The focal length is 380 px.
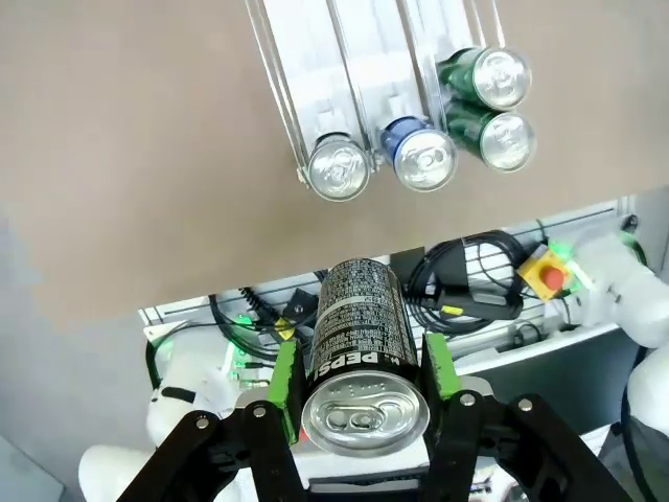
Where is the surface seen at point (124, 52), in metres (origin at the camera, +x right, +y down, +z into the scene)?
(-0.263, -0.262, 0.353)

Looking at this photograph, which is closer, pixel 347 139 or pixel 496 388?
pixel 347 139

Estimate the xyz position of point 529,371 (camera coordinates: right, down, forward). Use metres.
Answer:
(0.398, 0.218, 0.710)

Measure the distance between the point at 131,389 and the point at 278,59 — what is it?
6.165 ft

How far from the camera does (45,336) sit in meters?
1.53

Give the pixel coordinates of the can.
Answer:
(361, 351)

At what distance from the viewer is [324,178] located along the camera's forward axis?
31.3 centimetres

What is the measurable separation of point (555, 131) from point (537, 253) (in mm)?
272

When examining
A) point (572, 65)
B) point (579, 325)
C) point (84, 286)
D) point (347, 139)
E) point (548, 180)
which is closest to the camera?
point (347, 139)

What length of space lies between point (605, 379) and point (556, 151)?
0.64m

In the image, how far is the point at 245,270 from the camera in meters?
0.50

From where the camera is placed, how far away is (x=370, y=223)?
0.47m

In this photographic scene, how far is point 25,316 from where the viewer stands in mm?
1464

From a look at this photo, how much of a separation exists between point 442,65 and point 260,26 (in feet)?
0.66

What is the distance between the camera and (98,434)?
1.90m

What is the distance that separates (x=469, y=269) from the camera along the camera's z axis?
0.67 m

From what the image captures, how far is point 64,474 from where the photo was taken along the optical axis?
7.494 ft
